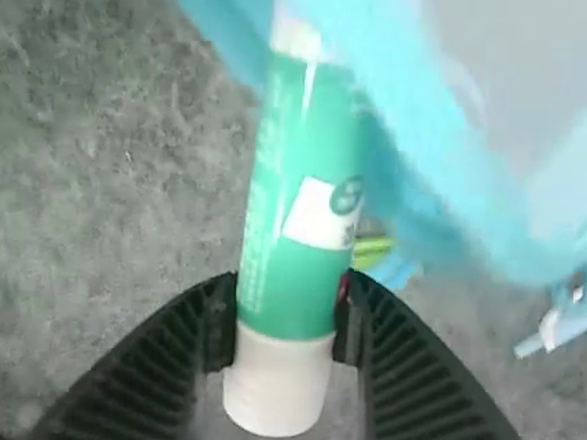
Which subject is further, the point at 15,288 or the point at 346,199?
the point at 15,288

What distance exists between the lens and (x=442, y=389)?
9.7 cm

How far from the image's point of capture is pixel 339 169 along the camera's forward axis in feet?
0.387

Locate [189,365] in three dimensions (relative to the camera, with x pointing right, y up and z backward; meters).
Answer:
(-0.017, -0.024, -0.105)

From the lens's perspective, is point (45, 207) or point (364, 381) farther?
point (45, 207)

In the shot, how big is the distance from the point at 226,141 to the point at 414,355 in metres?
0.123

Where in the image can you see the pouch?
(528, 29)

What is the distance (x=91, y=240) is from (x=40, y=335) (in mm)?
45

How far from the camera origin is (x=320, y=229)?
0.117m

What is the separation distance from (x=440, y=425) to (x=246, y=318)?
0.047m

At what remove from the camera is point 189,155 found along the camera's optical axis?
21.1cm

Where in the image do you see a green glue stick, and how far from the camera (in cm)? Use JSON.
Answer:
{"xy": [295, 188], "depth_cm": 11.6}

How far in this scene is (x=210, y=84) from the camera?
0.202 metres

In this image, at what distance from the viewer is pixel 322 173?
11.7 centimetres

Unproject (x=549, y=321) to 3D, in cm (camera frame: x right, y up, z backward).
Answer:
(9.7, -3.8, -23.1)

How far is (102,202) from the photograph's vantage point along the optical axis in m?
0.219

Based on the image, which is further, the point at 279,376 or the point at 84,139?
the point at 84,139

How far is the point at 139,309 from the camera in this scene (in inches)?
9.21

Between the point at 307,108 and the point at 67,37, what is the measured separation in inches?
4.64
